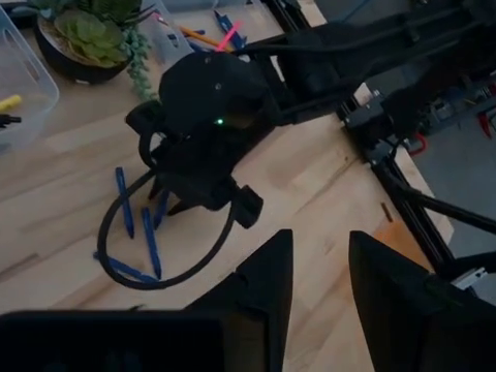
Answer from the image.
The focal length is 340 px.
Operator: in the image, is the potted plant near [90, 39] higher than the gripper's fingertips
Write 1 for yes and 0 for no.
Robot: 1
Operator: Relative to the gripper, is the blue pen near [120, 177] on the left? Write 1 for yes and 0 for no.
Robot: 1
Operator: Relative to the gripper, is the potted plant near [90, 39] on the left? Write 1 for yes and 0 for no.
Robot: 1
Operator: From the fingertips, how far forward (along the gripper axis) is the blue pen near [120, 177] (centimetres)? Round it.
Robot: about 29 centimetres
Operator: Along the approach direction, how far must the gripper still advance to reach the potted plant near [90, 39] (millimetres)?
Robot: about 295 millimetres
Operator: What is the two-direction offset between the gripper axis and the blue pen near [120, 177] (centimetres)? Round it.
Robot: left: 22 centimetres, down: 7 centimetres
